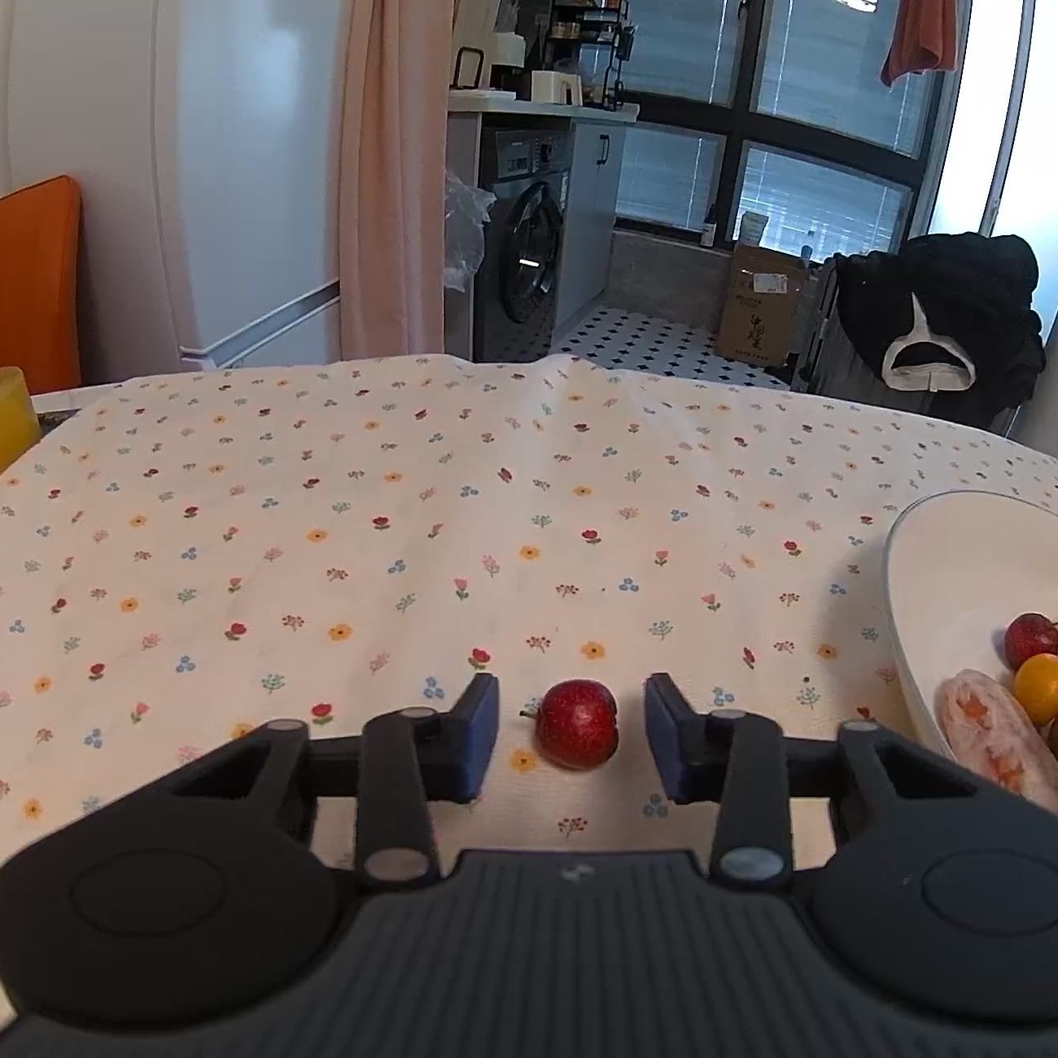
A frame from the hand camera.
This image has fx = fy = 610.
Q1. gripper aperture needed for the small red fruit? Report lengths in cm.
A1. About 2.2 cm, judging by the image.

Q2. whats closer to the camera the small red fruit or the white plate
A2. The small red fruit is nearer the lens.

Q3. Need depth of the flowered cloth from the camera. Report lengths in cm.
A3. Roughly 23.9 cm from the viewpoint.

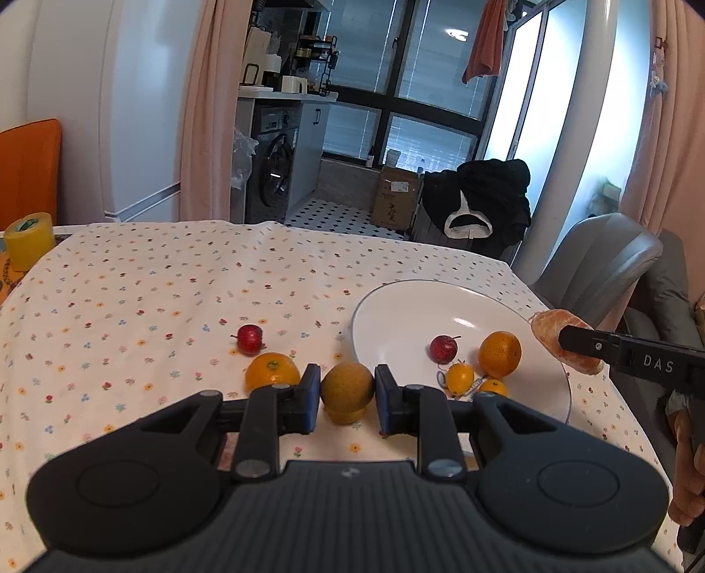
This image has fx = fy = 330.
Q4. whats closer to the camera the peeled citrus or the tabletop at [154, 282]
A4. The peeled citrus is nearer the lens.

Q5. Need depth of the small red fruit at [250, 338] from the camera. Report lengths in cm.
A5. Roughly 25.0 cm from the viewpoint.

